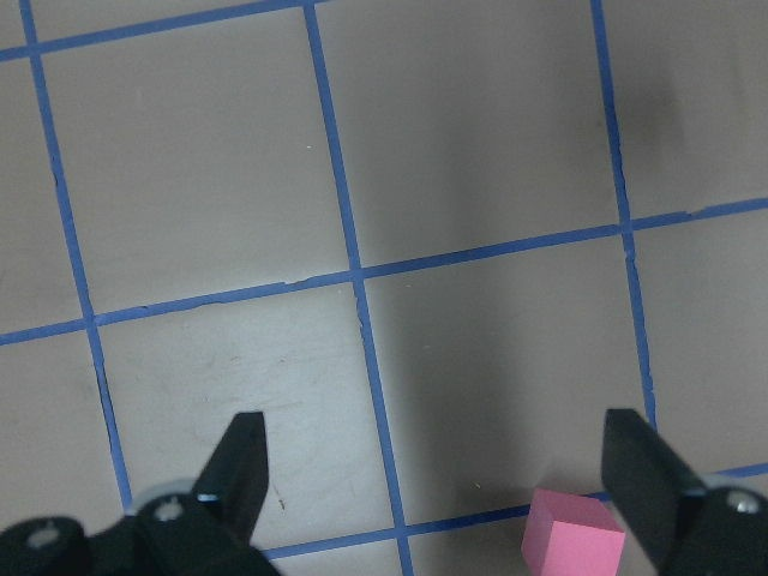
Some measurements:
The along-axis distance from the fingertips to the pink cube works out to 25 centimeters.
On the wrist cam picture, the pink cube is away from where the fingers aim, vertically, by 22 centimeters down.
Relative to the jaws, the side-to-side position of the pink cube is 13 centimeters right.
